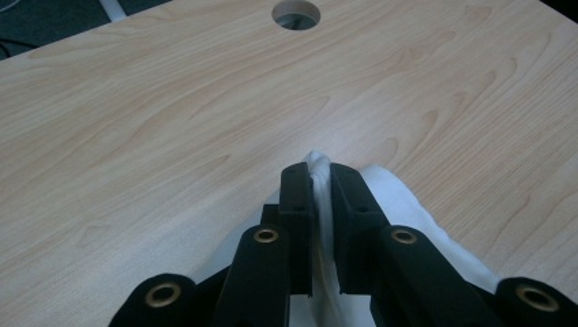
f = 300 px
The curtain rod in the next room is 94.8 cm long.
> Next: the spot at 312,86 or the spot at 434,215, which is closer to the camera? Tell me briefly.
The spot at 434,215 is nearer the lens.
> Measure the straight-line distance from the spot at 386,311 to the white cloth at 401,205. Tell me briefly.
Looks like 14.8 centimeters.
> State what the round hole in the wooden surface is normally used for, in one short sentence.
It is normally used to pass cables through the desk.
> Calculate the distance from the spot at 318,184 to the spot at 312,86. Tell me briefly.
I get 17.7 centimeters.
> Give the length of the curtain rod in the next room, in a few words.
94.8 cm
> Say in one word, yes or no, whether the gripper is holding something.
Yes
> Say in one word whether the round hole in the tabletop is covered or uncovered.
Uncovered
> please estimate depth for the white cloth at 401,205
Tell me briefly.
Somewhere near 20.1 centimeters.
